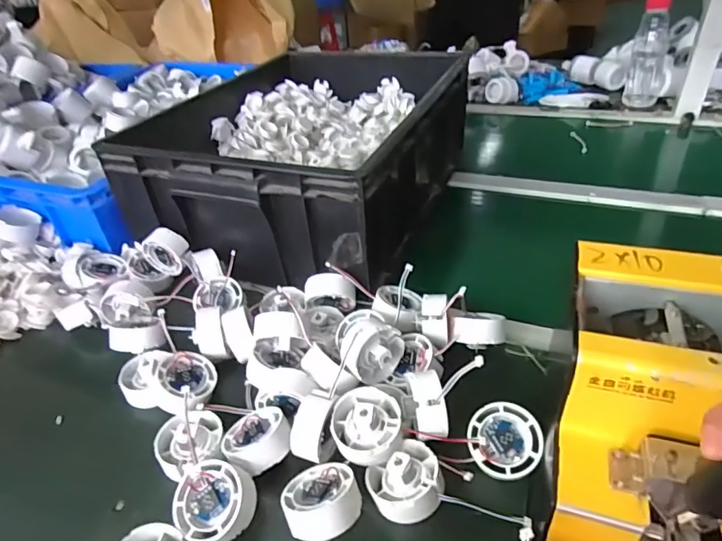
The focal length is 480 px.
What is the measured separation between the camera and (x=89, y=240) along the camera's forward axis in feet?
2.08

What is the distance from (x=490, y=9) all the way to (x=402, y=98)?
1.84 metres

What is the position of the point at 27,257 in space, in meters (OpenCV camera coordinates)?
(-0.440, -0.018, 0.636)

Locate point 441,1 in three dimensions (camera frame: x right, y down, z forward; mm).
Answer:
(386, -1300, 2340)

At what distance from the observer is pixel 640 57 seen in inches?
37.84

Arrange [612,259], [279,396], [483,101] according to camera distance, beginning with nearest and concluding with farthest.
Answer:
1. [612,259]
2. [279,396]
3. [483,101]

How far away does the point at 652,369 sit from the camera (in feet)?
0.89

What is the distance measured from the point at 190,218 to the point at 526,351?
40.1 cm

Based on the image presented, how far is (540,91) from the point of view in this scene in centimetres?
108.9

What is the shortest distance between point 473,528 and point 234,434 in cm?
19.9

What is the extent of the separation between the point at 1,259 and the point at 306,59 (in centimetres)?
57.1

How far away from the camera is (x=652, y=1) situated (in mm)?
921

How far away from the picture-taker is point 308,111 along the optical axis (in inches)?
31.31

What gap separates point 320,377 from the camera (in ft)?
1.39

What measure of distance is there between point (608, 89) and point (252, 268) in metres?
0.92

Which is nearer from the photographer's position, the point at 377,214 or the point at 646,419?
the point at 646,419

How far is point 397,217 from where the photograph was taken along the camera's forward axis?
595mm

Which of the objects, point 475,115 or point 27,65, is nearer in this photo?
point 27,65

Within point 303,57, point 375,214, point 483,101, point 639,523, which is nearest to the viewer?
point 639,523

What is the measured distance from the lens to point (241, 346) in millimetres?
469

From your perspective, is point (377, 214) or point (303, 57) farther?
point (303, 57)

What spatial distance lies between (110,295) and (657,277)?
1.730 ft

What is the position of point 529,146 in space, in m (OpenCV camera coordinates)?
(0.378, -0.278, 1.090)
